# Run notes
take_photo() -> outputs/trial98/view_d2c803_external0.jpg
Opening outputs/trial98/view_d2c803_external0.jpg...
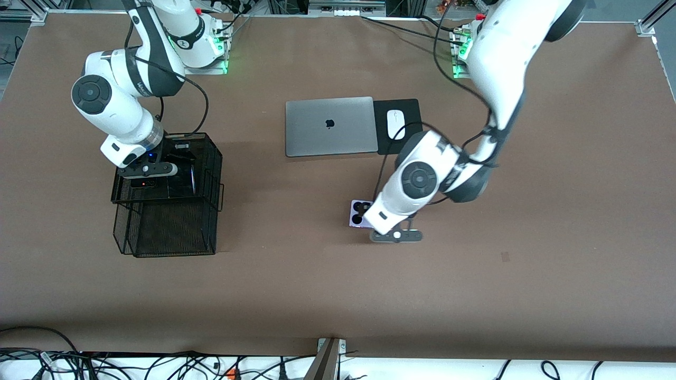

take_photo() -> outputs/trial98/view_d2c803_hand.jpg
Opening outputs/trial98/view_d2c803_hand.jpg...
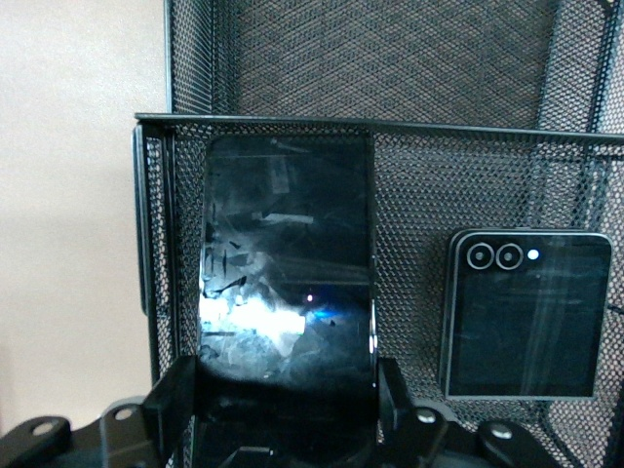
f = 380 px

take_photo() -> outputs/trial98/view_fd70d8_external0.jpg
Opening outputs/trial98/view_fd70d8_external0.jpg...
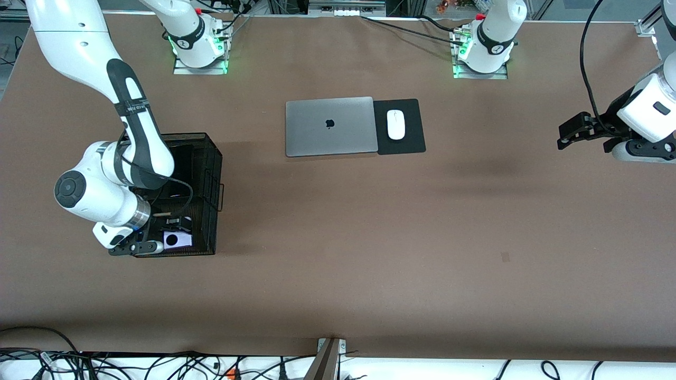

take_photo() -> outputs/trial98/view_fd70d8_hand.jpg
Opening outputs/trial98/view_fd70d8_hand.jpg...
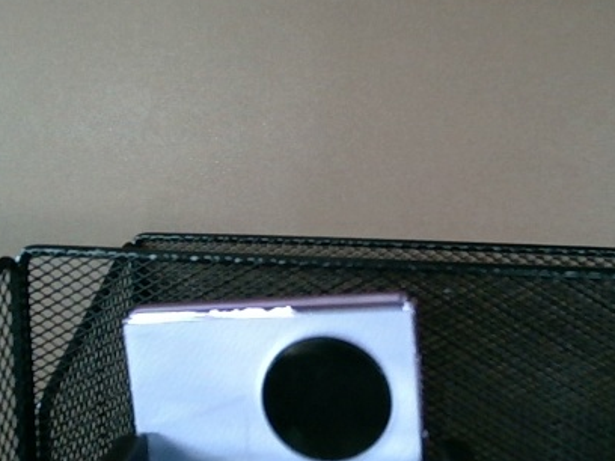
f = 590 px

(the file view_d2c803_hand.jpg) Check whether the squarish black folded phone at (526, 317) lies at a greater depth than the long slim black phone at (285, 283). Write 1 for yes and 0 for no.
1
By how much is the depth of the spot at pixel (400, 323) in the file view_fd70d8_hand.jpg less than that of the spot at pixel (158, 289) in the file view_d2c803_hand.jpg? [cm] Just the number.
3.6
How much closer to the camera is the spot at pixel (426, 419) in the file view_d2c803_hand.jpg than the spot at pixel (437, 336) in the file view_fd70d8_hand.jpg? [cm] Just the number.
10.7
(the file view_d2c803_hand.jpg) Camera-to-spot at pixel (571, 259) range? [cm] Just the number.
17.0
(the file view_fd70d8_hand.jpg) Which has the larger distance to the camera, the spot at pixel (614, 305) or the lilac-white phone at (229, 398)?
spot at pixel (614, 305)
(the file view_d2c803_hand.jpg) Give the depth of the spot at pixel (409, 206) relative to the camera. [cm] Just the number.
22.5
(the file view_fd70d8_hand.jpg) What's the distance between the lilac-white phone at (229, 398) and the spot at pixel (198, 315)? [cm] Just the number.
2.2
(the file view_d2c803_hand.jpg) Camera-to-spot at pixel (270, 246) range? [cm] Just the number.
15.1
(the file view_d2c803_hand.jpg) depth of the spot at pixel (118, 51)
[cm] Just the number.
28.3
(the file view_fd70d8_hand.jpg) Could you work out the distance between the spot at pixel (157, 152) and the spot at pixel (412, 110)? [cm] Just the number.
10.0
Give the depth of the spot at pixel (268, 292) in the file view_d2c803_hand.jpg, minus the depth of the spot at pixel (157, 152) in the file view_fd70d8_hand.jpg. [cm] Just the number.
-8.3
